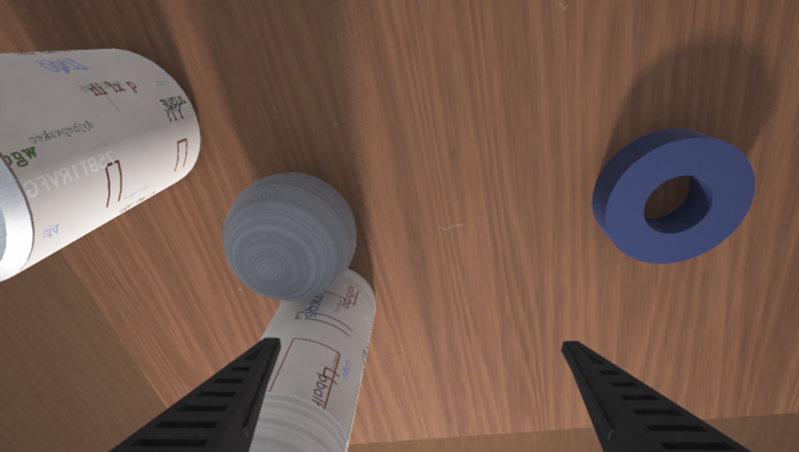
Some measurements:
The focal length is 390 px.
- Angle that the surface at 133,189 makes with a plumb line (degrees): 0°
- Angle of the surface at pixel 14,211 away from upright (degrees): 45°
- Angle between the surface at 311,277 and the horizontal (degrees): 36°
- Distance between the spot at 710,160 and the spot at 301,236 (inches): 7.7 inches
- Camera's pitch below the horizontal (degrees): 63°
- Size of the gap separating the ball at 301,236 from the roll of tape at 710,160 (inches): 5.1 inches
